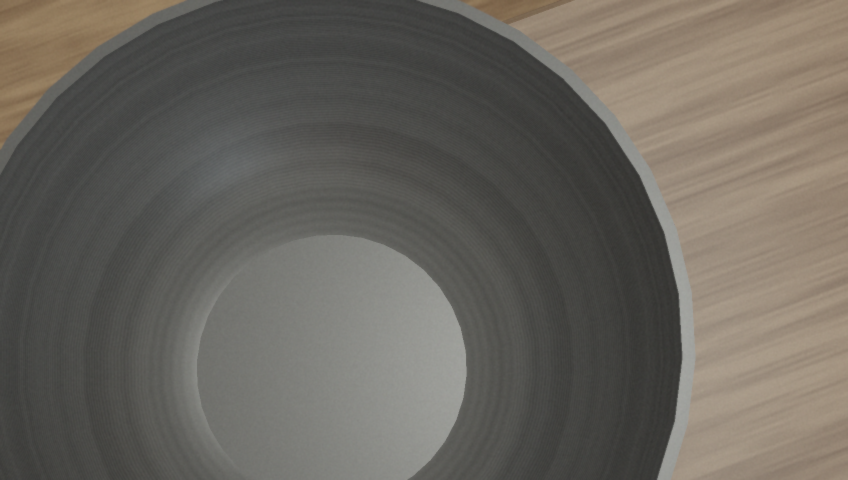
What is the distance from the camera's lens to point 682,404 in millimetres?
469

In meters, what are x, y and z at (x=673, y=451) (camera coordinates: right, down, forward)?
(0.057, 0.049, 0.467)

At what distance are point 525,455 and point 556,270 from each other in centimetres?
4.8

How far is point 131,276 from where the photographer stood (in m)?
0.53

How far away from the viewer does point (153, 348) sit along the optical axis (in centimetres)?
53.2

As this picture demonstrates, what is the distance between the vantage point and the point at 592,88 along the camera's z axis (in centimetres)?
55.0

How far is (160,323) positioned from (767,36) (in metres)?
0.18

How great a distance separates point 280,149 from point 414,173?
0.04 meters

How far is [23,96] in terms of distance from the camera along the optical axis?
56.94 inches

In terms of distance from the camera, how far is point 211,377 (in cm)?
53.3

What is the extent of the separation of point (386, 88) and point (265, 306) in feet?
0.22

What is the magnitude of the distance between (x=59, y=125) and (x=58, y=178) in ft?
0.06

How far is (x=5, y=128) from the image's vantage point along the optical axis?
144.2cm

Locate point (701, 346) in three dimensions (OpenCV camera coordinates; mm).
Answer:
(73, 28, 537)

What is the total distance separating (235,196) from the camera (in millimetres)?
536

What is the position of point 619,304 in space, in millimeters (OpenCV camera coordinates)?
(49, 16, 504)

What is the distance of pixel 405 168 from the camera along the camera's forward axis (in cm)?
53.3

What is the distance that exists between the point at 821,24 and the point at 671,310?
0.381 feet
